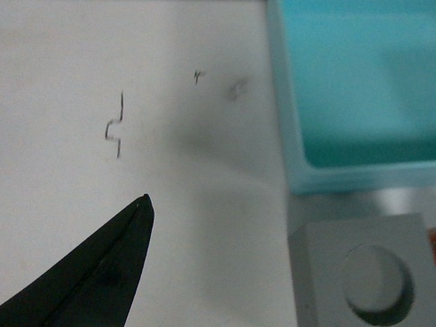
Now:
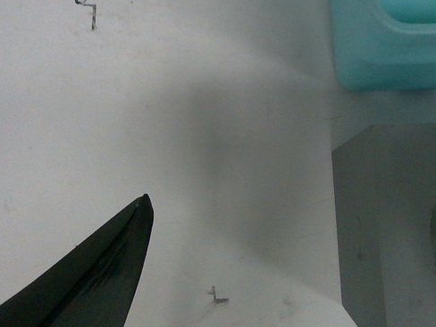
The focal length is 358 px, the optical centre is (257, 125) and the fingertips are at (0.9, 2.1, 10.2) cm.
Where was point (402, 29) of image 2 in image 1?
[320, 172]
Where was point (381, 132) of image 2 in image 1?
[312, 227]
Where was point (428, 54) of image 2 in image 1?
[339, 180]
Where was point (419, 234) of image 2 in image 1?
[336, 286]
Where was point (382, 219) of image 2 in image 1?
[315, 278]
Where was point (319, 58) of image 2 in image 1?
[276, 173]
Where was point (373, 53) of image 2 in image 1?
[307, 178]
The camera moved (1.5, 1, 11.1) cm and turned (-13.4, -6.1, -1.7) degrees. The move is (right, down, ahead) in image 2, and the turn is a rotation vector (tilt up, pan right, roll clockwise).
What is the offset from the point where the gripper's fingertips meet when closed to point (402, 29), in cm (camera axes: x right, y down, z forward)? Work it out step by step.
Same point in image 1: (320, 172)
Lens distortion: small
Corrected for the turn = (320, 172) rotated by (13.4, 6.1, 1.7) degrees = (360, 90)
Shift in y = 90 - 29 = 61 px
Pixels from centre = 90 - 125 = -35 px
Depth = (focal length * move down - pixels from centre * move ahead) / shift = (358 * 1 - (-35) * 11.1) / 61 = (358 - (-388.5)) / 61 = 746.5 / 61 = 12.2 cm
Right of the camera = (x - centre x) * depth / focal length = (402 - 257) * 12.2 / 358 = 4.9 cm
Down from the camera = (y - centre y) * depth / focal length = (29 - 125) * 12.2 / 358 = -3.3 cm
Offset = (right, down, depth) - fingertips = (4.9, -3.3, 12.2) - (0.9, 2.1, 10.2) = (4.0, -5.4, 2.0) cm
Would closing now pinch that exact spot? no
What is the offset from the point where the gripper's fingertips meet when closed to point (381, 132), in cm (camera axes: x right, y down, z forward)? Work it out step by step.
Same point in image 1: (312, 227)
Lens distortion: small
Corrected for the turn = (312, 227) rotated by (13.4, 6.1, 1.7) degrees = (347, 144)
Shift in x = 347 - 381 = -34 px
Pixels from centre = 347 - 257 = 90 px
Depth = (focal length * move right - pixels from centre * move ahead) / shift = (358 * 1.5 - 90 * 11.1) / (-34) = (537 - 999) / (-34) = -462 / (-34) = 13.6 cm
Right of the camera = (x - centre x) * depth / focal length = (381 - 257) * 13.6 / 358 = 4.7 cm
Down from the camera = (y - centre y) * depth / focal length = (132 - 125) * 13.6 / 358 = 0.3 cm
Offset = (right, down, depth) - fingertips = (4.7, 0.3, 13.6) - (0.9, 2.1, 10.2) = (3.8, -1.8, 3.4) cm
Would closing now pinch that exact spot? no
